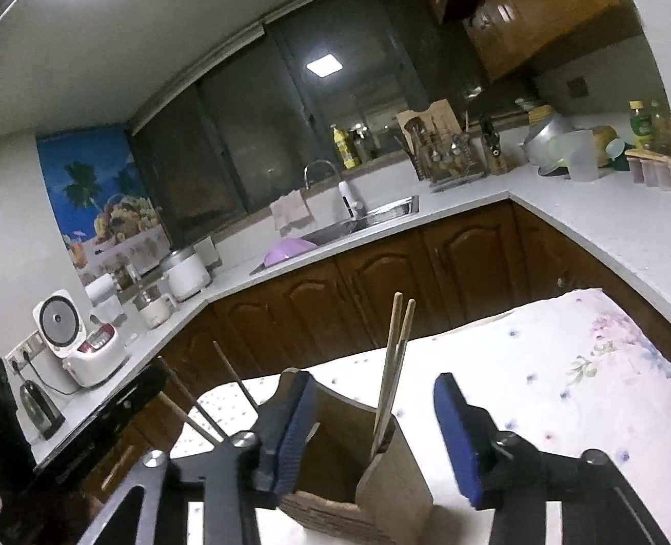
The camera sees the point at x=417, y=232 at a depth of one hundred thirteen centimetres.
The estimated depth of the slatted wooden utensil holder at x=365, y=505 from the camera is sixteen centimetres.
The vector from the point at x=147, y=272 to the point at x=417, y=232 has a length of one hundred eighty-two centimetres.
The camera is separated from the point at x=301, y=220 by one hundred eighty centimetres.
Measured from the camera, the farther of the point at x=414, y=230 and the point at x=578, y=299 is the point at x=414, y=230.
